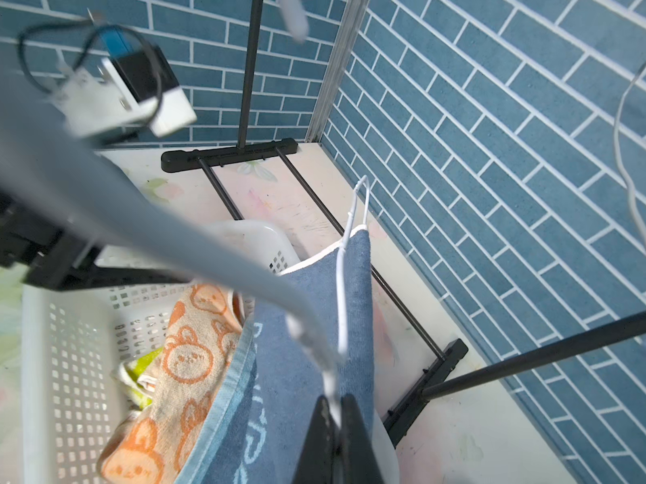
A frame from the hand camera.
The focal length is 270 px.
- How far off is the spot at (490, 126) from the spot at (414, 446)? In millimetres, please.
= 505
- The spot at (284, 305) further away than the spot at (414, 446)? Yes or no?
= no
- Pick the farther one: the spot at (484, 349) or the spot at (555, 41).
= spot at (484, 349)
- How far off is the spot at (566, 267) from whoever took this picture? In millimetres, please.
= 430
